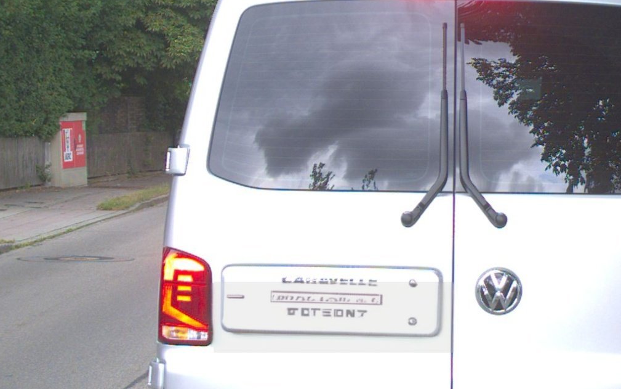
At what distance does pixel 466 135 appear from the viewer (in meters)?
6.15

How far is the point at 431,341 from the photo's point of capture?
610 cm

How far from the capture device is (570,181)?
6.02 metres

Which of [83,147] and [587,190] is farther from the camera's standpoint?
[83,147]

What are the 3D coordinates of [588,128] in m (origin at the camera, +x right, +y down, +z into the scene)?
(0.80, -0.19, 6.06)

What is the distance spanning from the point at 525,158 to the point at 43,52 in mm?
35238

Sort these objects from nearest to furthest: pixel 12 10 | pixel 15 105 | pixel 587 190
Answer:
1. pixel 587 190
2. pixel 12 10
3. pixel 15 105

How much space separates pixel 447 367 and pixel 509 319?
0.22m

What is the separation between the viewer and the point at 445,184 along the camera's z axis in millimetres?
6169

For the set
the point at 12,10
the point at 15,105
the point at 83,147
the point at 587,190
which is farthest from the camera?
the point at 83,147

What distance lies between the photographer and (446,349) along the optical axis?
6.03m

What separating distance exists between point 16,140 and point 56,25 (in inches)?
113

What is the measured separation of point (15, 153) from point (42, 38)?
267 cm

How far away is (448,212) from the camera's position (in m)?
5.97

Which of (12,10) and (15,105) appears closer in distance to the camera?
(12,10)

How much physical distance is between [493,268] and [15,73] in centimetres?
3365

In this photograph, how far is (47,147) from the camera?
42.5m

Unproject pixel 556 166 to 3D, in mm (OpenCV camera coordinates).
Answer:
(701, -78, 6000)

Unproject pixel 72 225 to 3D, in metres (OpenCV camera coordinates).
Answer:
(-3.37, 0.44, 30.08)

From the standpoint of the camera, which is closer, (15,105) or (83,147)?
(15,105)

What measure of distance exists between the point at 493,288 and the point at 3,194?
1297 inches

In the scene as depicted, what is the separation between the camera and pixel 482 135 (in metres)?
6.17

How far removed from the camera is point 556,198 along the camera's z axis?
19.9 ft
